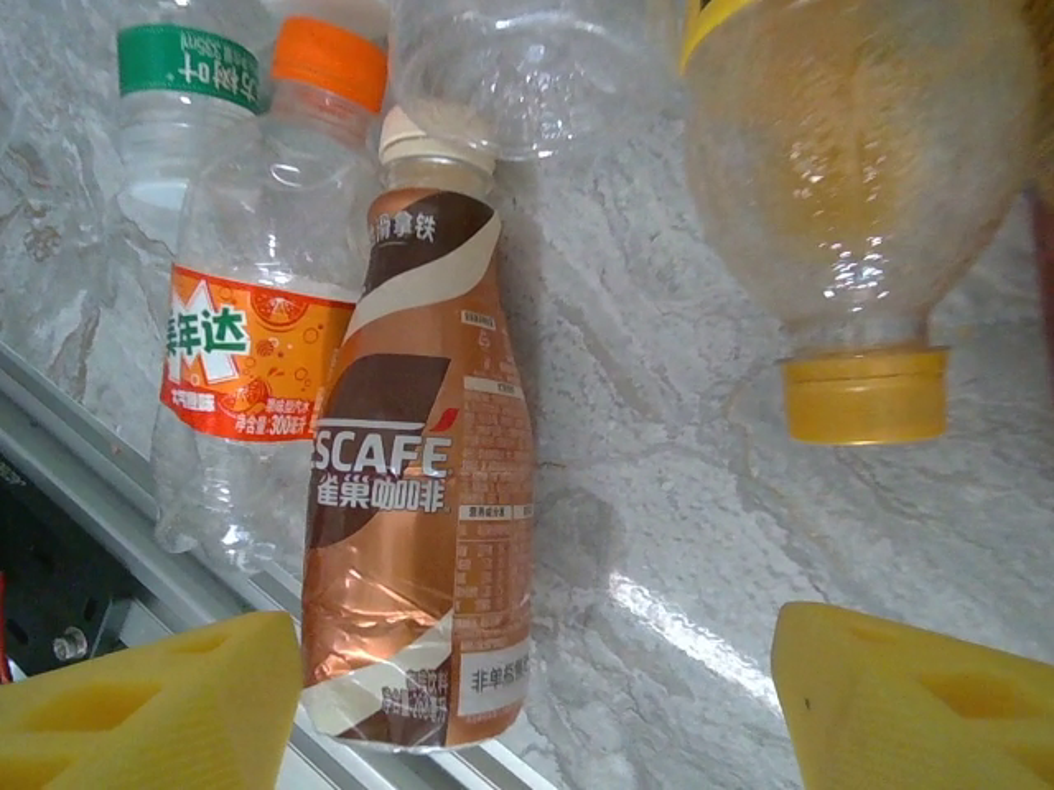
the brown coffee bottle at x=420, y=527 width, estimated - 0.053m.
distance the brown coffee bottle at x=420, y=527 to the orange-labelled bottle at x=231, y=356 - 0.068m.
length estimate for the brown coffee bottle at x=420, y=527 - 0.150m.
